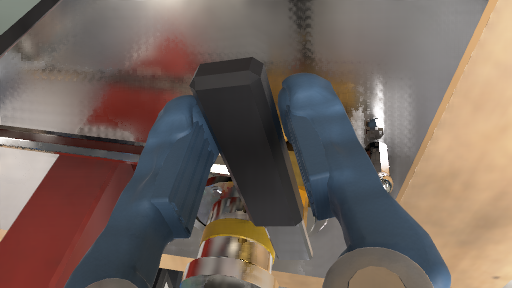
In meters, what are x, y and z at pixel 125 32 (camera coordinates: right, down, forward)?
(-0.063, -0.054, 0.186)

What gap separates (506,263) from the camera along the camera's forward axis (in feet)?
1.147

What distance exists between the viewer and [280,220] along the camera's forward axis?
14.0cm

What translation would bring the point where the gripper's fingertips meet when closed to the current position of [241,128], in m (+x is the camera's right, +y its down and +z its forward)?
(-0.002, 0.005, -0.013)

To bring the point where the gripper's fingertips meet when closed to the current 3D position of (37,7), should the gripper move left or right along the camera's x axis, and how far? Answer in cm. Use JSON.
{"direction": "left", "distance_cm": 6.5}

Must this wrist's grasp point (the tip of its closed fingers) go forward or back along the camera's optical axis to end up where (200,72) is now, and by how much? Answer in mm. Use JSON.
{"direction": "back", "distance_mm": 20}

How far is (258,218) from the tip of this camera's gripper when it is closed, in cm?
4.1

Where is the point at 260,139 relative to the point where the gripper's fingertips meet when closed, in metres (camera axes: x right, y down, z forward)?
(0.004, 0.008, -0.011)

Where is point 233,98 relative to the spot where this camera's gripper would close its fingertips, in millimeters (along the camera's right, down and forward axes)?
(-4, -3, -21)

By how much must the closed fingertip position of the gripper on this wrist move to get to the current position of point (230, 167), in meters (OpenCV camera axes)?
(-0.006, 0.016, 0.000)

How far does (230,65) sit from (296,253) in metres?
0.098

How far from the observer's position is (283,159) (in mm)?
120

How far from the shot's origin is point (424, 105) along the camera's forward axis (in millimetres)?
190

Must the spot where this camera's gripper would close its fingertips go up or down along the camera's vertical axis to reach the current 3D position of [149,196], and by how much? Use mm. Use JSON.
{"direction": "down", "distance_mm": 22}

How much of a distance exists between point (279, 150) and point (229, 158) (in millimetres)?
16

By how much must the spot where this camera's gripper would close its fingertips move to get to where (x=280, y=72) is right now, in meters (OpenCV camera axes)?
(0.014, -0.026, 0.066)

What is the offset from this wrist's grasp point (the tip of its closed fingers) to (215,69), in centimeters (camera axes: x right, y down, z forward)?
(-0.8, -1.1, -2.1)

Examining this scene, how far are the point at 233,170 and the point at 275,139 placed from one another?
0.063 feet

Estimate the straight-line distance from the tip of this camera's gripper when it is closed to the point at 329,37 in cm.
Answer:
7.1

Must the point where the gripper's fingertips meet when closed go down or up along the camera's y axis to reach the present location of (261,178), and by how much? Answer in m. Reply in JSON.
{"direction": "down", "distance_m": 0.020}
